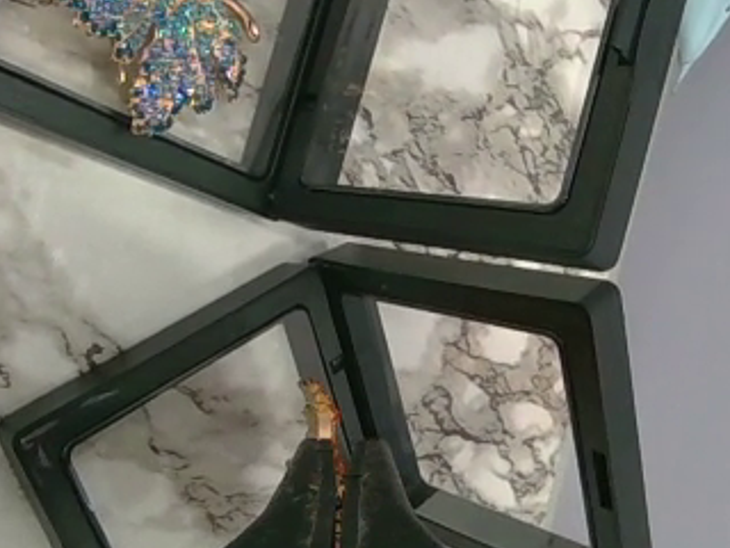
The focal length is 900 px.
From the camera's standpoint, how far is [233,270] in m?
0.182

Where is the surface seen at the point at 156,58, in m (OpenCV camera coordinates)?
(-0.034, -0.035, 0.149)

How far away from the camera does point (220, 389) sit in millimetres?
184

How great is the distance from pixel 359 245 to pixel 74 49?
0.069m

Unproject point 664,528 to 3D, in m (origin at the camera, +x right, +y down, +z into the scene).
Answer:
(0.103, 0.087, 0.298)

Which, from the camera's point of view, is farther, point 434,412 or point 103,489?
point 434,412

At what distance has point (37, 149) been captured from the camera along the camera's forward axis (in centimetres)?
15.3

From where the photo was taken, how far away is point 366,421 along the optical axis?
202 mm

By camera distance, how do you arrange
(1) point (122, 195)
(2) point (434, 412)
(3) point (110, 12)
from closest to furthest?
(3) point (110, 12), (1) point (122, 195), (2) point (434, 412)

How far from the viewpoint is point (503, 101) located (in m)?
0.233

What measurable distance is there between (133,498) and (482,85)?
12.9 centimetres

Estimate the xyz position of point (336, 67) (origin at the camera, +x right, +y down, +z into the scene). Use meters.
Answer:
(-0.005, -0.039, 0.173)

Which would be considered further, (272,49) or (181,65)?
(272,49)

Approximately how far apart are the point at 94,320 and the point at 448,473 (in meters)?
0.111

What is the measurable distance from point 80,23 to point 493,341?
14.1 cm

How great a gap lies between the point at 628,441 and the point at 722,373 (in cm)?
16.3

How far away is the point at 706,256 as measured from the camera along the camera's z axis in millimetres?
312

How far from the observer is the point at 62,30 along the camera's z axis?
0.504ft

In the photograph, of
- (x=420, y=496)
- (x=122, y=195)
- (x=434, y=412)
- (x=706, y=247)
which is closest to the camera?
(x=122, y=195)

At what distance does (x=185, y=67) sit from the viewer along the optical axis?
0.155 meters

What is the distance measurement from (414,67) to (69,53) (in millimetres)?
83

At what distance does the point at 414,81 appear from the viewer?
0.692 ft

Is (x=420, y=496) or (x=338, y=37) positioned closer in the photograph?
(x=338, y=37)
